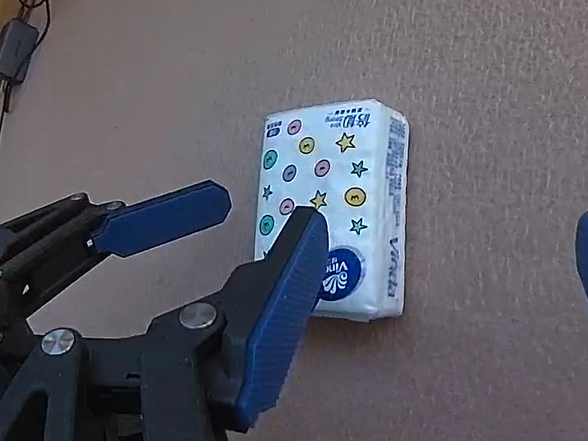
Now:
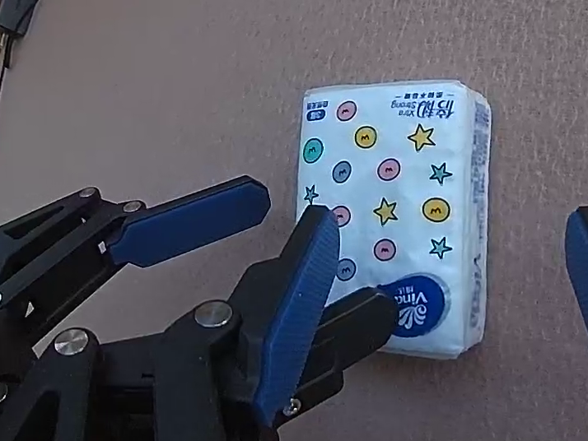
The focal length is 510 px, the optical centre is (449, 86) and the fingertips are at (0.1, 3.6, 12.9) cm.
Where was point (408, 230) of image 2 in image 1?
[334, 213]
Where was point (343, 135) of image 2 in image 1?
[291, 145]
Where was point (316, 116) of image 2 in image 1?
[273, 133]
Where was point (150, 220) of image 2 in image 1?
[129, 215]
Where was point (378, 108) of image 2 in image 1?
[316, 123]
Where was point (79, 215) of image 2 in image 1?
[68, 213]
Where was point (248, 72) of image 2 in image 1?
[222, 106]
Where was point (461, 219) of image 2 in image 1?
[375, 204]
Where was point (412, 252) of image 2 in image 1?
[336, 230]
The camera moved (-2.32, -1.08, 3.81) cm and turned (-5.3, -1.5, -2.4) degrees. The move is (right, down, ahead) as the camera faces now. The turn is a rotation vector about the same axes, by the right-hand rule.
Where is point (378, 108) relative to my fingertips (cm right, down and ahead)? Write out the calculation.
In image 1: (316, 123)
Lens distortion: too large to triangulate
Estimated depth ≈ 14.3 cm
Right of the camera = (x - centre x) · depth / focal length = (378 - 449) · 14.3 / 510 = -2.0 cm
Down from the camera = (y - centre y) · depth / focal length = (108 - 86) · 14.3 / 510 = 0.6 cm
Offset = (right, down, depth) - fingertips = (-2.0, 0.6, 14.3) - (0.1, 3.6, 12.9) = (-2.1, -3.0, 1.4) cm
Between the fingers? no
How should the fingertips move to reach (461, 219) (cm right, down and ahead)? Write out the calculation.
In image 1: (375, 204)
Lens distortion: small
Corrected for the turn = (375, 204) rotated by (5.3, 1.5, 2.4) degrees = (386, 152)
Disparity in x = 386 - 461 = -75 px
Pixels from centre = 386 - 449 = -63 px
Depth = (focal length · move right - pixels from centre · move ahead) / disparity = (510 · (-2.32) - (-63) · 3.81) / (-75) = (-1183.2 - (-240.03)) / (-75) = -943.17 / (-75) = 12.6 cm
Right of the camera = (x - centre x) · depth / focal length = (461 - 449) · 12.6 / 510 = 0.3 cm
Down from the camera = (y - centre y) · depth / focal length = (219 - 86) · 12.6 / 510 = 3.3 cm
Offset = (right, down, depth) - fingertips = (0.3, 3.3, 12.6) - (0.1, 3.6, 12.9) = (0.2, -0.3, -0.3) cm
Between the fingers? yes
